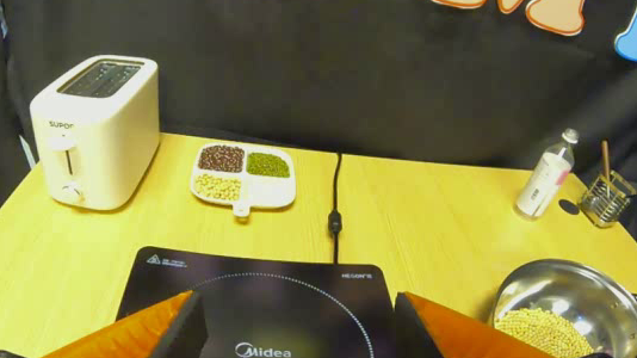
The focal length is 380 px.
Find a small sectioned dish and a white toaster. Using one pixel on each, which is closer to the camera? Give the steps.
Small sectioned dish: pixel (239, 173), depth: about 56.8 cm
White toaster: pixel (96, 105), depth: about 41.4 cm
Compare the depths: 41.4 < 56.8
Answer: white toaster
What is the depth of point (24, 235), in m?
0.373
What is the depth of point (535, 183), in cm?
55.6
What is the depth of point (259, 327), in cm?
29.7
